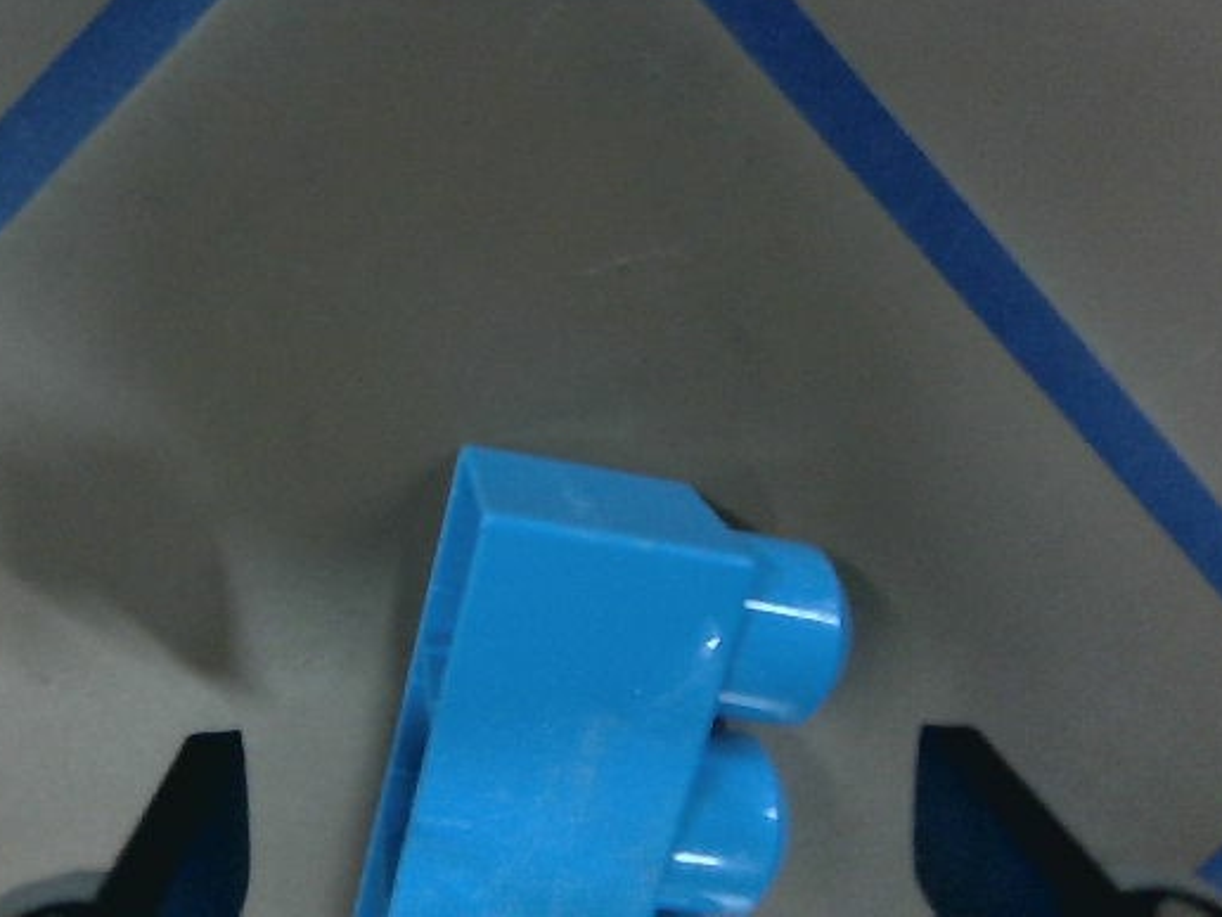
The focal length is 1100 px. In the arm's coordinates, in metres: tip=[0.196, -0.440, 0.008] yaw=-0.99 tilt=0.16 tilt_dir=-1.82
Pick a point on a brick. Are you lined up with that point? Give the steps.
Brick: pixel (590, 730)
Where the gripper would land: (586, 745)
Error right in the picture ≈ -0.002 m
Error up in the picture ≈ 0.011 m
Picture right, in the arm's axes = (cos(yaw), sin(yaw)) = (cos(-0.99), sin(-0.99)) = (0.549, -0.836)
Picture up, in the arm's axes = (-sin(yaw), cos(yaw)) = (0.836, 0.549)
Move = error right * picture right + error up * picture up = -0.002 * (0.549, -0.836) + 0.011 * (0.836, 0.549) = (0.008, 0.008) m
Target = tip + move = (0.196, -0.440) + (0.008, 0.008) = (0.204, -0.432) m
Length of the move = sqrt(0.008^2 + 0.008^2) = 0.011 m
Lined up (within 0.02 m)? 0.011 < 0.02, so yes
